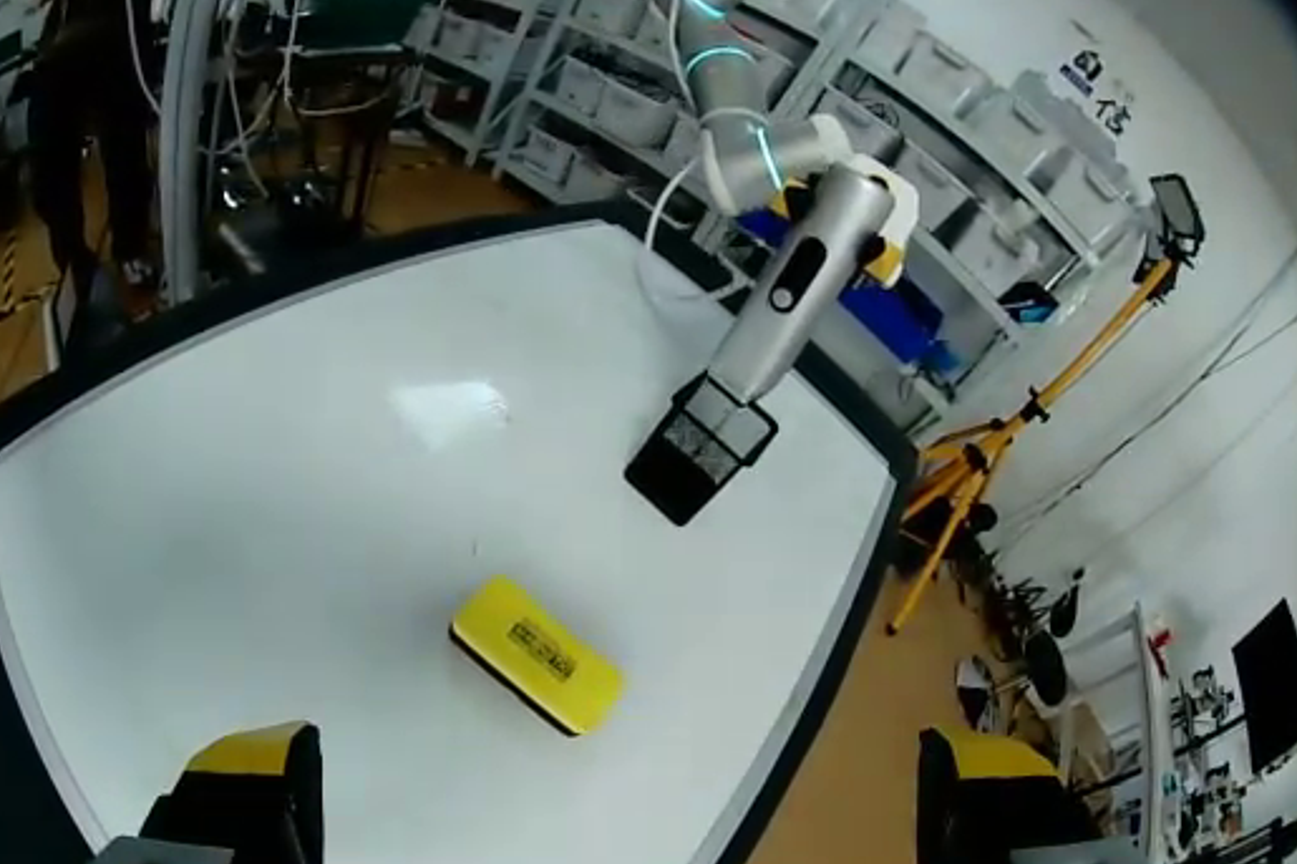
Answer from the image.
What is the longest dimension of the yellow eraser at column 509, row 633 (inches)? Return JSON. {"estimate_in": 4.2}
